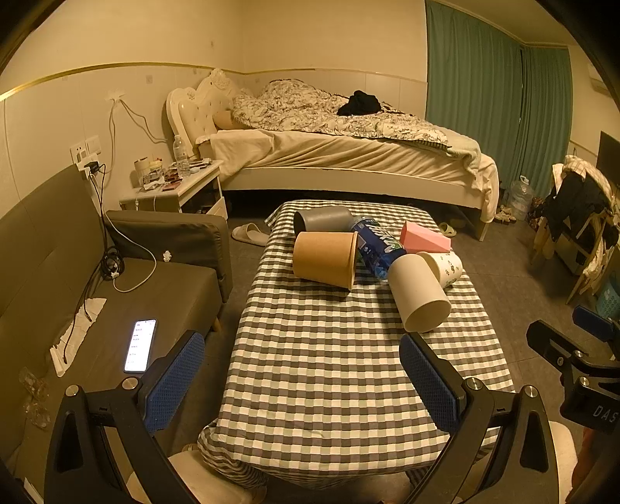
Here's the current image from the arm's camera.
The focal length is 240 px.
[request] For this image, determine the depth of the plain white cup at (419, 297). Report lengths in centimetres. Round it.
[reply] 27cm
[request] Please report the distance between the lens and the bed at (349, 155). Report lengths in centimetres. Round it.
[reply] 120cm
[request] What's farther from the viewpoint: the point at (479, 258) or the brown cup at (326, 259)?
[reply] the point at (479, 258)
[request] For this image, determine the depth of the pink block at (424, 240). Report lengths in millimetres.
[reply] 385mm
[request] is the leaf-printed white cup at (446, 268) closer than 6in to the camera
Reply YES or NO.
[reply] NO
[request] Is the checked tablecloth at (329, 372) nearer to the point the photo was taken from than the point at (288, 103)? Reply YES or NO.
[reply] YES
